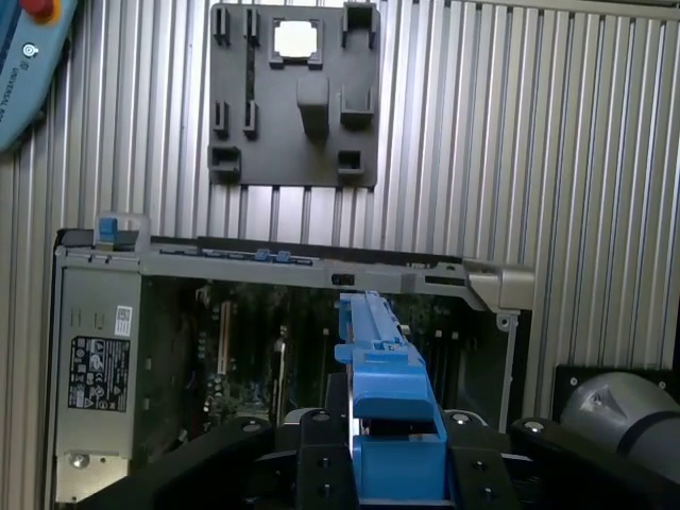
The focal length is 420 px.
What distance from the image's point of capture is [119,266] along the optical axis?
0.351 m

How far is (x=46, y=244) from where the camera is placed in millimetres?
511

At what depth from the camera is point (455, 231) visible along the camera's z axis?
53.4 centimetres

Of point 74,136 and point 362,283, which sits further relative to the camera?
point 74,136

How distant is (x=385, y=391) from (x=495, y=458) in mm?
29

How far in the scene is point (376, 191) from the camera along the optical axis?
0.529 metres

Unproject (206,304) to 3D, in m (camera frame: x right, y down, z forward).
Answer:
(-0.158, 0.052, 0.500)

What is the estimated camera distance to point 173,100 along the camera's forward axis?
512 millimetres

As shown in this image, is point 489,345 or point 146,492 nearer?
point 146,492

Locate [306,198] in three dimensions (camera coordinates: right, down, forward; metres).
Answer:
(-0.041, -0.078, 0.524)

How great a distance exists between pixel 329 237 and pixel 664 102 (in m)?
0.470

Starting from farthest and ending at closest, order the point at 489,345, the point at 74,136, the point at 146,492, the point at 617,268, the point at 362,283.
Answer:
1. the point at 617,268
2. the point at 74,136
3. the point at 489,345
4. the point at 362,283
5. the point at 146,492

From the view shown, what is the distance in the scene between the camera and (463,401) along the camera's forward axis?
507mm

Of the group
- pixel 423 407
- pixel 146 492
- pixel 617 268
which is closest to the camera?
pixel 146 492

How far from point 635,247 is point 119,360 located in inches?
24.25

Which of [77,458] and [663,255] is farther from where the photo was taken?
[663,255]

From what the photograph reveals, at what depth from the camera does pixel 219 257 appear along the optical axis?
1.231ft

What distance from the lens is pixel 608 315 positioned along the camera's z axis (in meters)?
0.550

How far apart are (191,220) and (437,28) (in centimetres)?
39.3

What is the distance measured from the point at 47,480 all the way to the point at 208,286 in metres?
0.234

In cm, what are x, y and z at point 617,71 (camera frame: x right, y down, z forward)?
(36.1, -24.6, 54.0)

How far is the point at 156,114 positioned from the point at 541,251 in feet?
1.680

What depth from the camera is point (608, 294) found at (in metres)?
0.548
